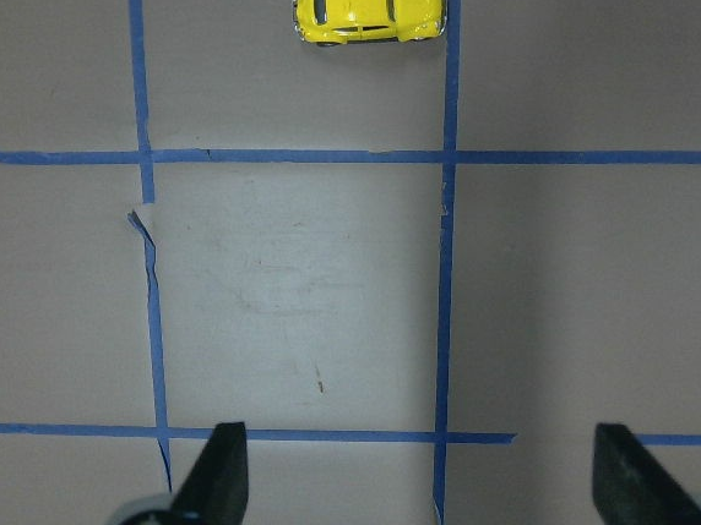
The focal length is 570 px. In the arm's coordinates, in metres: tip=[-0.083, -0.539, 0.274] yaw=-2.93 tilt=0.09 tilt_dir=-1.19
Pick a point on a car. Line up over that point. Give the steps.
Car: at (359, 7)
Spot straight below the gripper: (397, 298)
Gap right in the image ≈ -0.023 m
Gap up in the image ≈ 0.212 m
Image right, in the arm's axes = (cos(yaw), sin(yaw)) = (cos(-2.93), sin(-2.93)) = (-0.978, -0.210)
Image up, in the arm's axes = (-sin(yaw), cos(yaw)) = (0.210, -0.978)
Move = gap right · image right + gap up · image up = -0.023 · (-0.978, -0.210) + 0.212 · (0.210, -0.978) = (0.067, -0.203) m
Target = tip + move = (-0.083, -0.539) + (0.067, -0.203) = (-0.016, -0.742) m
Distance to move = √(0.067² + (-0.203)²) = 0.214 m
Already lined up (within 0.02 m)? 0.214 ≥ 0.02, so no
